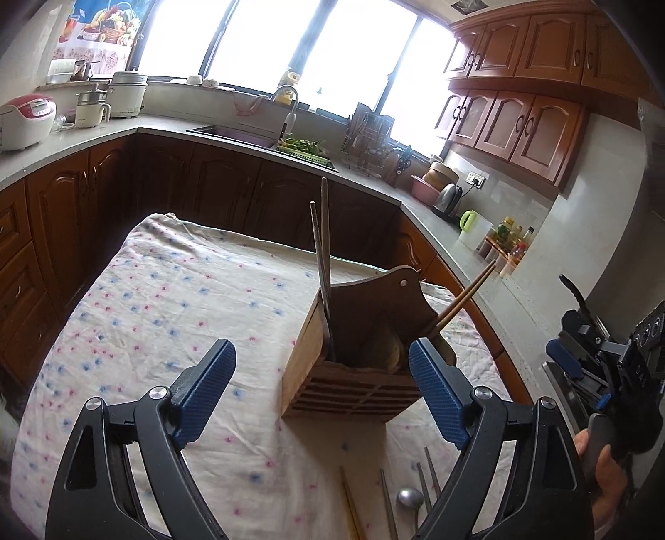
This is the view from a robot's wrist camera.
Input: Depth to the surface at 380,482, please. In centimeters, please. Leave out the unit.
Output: 21.3
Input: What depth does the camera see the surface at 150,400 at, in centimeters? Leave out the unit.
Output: 6.3
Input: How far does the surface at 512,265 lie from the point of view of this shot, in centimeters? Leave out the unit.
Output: 85.2
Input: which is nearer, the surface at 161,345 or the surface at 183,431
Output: surface at 183,431
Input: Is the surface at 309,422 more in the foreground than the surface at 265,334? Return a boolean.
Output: true
